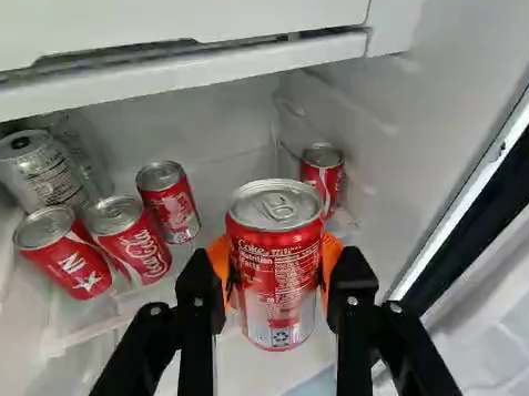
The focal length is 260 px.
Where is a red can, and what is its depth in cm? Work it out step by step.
Pixel: (168, 201)
Endpoints: (155, 162), (180, 243)
Apparent span = √((180 - 155)² + (243 - 162)²) = 85 px
True span ≈ 10.6 cm
Distance from the camera = focal length · true span / apparent span = 260 · 10.6 / 85 = 32.4 cm
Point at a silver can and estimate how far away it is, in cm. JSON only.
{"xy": [39, 169], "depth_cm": 25.5}
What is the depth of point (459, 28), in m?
0.182
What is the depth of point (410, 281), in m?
0.343
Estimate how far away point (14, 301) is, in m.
0.243
